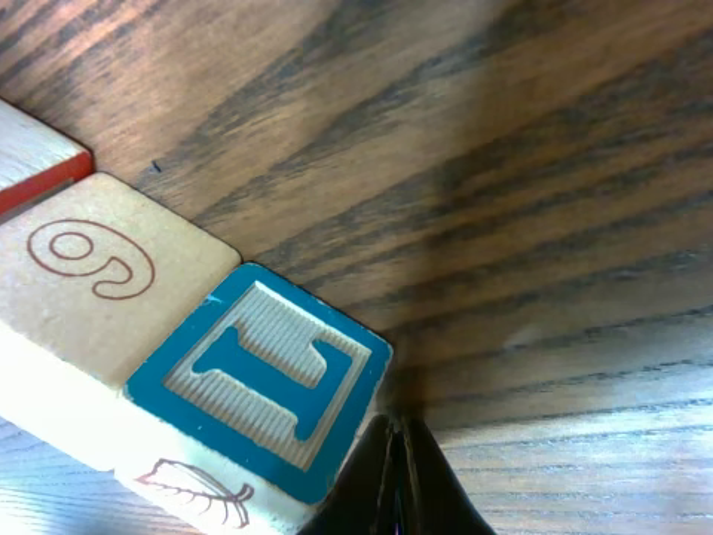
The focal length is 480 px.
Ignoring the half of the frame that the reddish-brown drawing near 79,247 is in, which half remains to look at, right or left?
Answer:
right
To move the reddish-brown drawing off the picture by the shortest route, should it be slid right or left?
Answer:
left
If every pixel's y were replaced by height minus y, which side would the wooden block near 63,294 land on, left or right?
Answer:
left
